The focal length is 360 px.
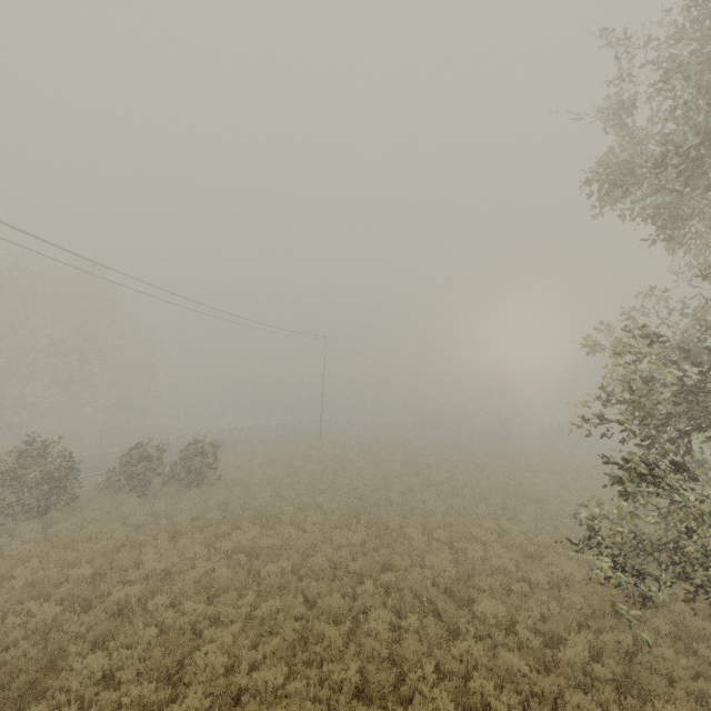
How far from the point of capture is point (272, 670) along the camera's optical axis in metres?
6.61

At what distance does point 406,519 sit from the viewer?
15.3m

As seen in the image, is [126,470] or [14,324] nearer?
[126,470]

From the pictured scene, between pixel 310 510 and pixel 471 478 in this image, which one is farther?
pixel 471 478

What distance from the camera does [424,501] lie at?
1842 cm

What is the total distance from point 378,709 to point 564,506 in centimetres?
1485

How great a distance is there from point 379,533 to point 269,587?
17.3ft

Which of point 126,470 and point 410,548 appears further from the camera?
point 126,470

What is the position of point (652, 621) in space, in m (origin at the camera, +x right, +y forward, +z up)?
(7.09, 8.48, -6.34)

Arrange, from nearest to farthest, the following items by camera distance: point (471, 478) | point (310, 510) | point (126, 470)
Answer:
1. point (310, 510)
2. point (126, 470)
3. point (471, 478)

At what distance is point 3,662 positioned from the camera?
277 inches

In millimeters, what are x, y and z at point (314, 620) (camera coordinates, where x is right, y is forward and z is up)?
(-963, 8445, -6294)

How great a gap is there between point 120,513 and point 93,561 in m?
5.14

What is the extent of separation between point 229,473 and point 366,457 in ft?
39.9

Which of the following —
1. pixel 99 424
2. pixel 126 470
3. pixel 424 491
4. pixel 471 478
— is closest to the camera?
pixel 126 470

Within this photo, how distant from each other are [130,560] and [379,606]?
7830mm

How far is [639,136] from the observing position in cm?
895

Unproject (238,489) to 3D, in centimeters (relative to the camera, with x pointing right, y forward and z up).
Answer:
(-619, 1878, -707)

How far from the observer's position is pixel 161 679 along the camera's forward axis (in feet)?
21.7
